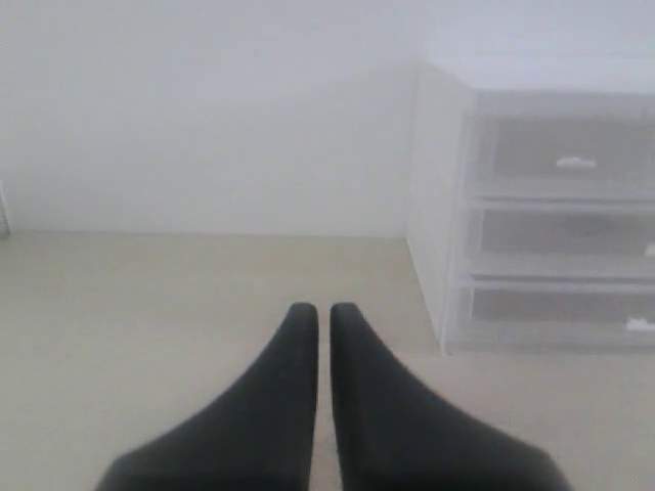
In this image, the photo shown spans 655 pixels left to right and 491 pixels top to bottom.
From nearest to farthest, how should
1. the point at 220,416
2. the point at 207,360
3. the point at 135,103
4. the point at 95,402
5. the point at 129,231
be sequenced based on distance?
the point at 220,416 < the point at 95,402 < the point at 207,360 < the point at 135,103 < the point at 129,231

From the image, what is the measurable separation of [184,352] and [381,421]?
44.6 centimetres

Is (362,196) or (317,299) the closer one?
(317,299)

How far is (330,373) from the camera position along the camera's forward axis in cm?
11.0

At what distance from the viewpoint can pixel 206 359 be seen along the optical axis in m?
0.469

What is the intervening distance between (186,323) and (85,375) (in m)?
0.105

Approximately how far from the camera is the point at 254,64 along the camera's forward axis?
2.015 feet

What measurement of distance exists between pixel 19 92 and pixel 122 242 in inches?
8.87

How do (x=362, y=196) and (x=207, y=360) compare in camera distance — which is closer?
(x=207, y=360)

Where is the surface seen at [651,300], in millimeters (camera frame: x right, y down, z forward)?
(297, 71, 464)

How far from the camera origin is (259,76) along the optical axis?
620 millimetres

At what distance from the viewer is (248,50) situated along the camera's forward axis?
608mm

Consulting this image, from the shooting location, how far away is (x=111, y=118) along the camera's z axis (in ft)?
2.131

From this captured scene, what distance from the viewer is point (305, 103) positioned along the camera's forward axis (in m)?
0.632

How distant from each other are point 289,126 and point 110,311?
0.994ft

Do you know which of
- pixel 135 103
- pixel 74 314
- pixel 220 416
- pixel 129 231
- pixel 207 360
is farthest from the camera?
pixel 129 231

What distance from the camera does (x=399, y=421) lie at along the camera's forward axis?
2.59 inches

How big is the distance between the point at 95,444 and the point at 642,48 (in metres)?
0.679

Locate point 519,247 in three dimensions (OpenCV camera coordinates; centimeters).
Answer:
(17.5, 2.2, 45.8)

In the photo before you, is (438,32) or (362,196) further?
(362,196)

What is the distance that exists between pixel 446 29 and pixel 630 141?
0.261m

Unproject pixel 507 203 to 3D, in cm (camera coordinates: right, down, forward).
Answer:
(15.5, -1.7, 43.3)

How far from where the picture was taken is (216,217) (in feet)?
2.301
